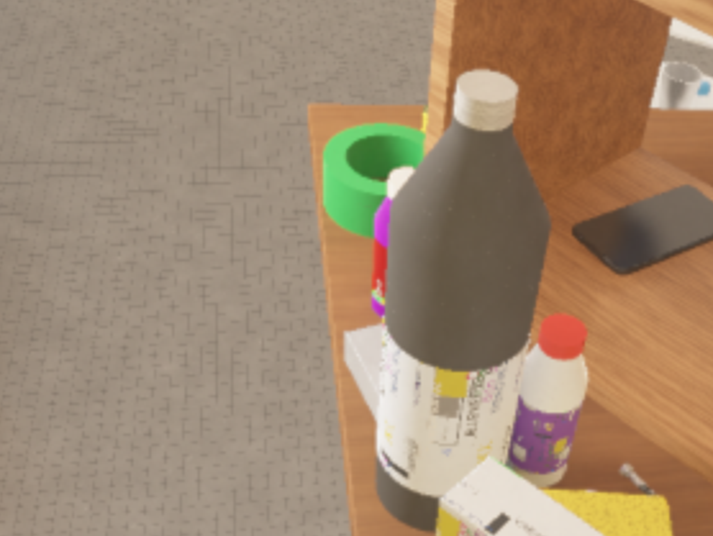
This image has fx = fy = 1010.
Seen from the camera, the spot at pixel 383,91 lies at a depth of 271 cm.
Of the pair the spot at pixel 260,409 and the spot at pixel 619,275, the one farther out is the spot at pixel 260,409.
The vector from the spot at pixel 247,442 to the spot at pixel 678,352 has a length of 112 cm.
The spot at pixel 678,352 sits 78 cm from the camera.
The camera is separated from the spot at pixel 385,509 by 68 cm.
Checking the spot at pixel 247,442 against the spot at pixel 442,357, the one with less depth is the spot at pixel 442,357.
